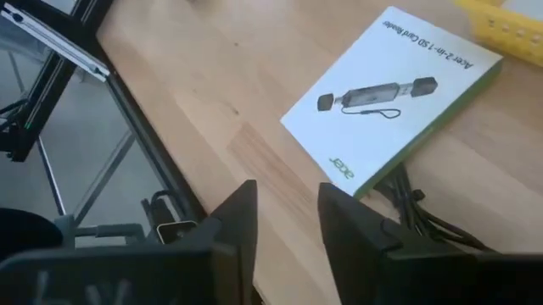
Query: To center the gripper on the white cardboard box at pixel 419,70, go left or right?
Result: Right
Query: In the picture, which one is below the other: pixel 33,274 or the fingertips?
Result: Pixel 33,274
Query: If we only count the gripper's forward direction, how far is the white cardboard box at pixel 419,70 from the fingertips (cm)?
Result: Roughly 8.6 centimeters
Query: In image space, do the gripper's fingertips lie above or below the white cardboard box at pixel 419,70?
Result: Below
